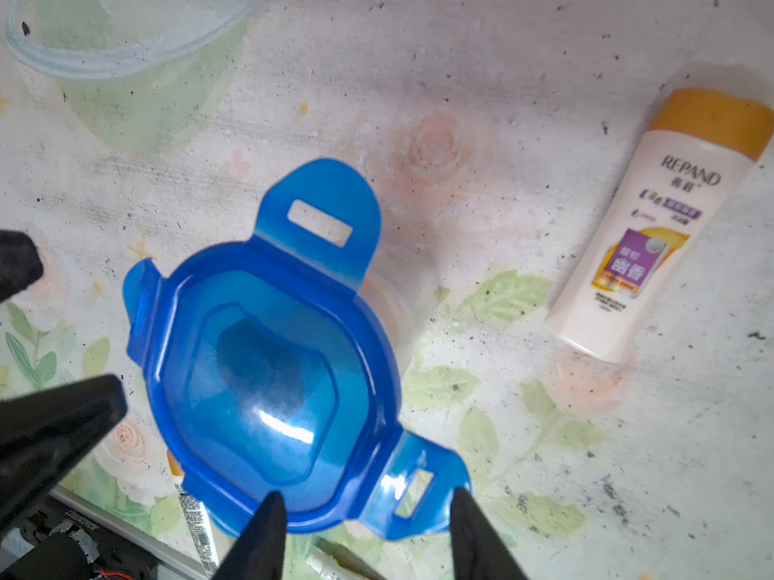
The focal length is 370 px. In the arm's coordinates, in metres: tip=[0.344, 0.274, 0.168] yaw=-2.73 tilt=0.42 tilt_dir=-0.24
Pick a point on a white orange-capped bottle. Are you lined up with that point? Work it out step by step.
White orange-capped bottle: pixel (661, 234)
Going straight down, the gripper lands at: (378, 479)
Error right in the image ≈ 0.096 m
Error up in the image ≈ 0.058 m
Image right, in the arm's axes = (cos(yaw), sin(yaw)) = (cos(-2.73), sin(-2.73)) = (-0.916, -0.400)
Image up, in the arm's axes = (-sin(yaw), cos(yaw)) = (0.400, -0.916)
Move = error right × image right + error up × image up = 0.096 × (-0.916, -0.400) + 0.058 × (0.400, -0.916) = (-0.065, -0.092) m
Target = tip + move = (0.344, 0.274) + (-0.065, -0.092) = (0.279, 0.182) m
Length of the move = √((-0.065)² + (-0.092)²) = 0.113 m
Lined up (within 0.02 m)? 0.113 ≥ 0.02, so no
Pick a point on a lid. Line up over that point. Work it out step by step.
Lid: pixel (275, 360)
Going straight down, the gripper lands at: (378, 479)
Error right in the image ≈ -0.030 m
Error up in the image ≈ 0.029 m
Image right, in the arm's axes = (cos(yaw), sin(yaw)) = (cos(-2.73), sin(-2.73)) = (-0.916, -0.400)
Image up, in the arm's axes = (-sin(yaw), cos(yaw)) = (0.400, -0.916)
Move = error right × image right + error up × image up = -0.030 × (-0.916, -0.400) + 0.029 × (0.400, -0.916) = (0.039, -0.015) m
Target = tip + move = (0.344, 0.274) + (0.039, -0.015) = (0.383, 0.259) m
Length of the move = √(0.039² + (-0.015)²) = 0.042 m
Already lined up (within 0.02 m)? 0.042 ≥ 0.02, so no
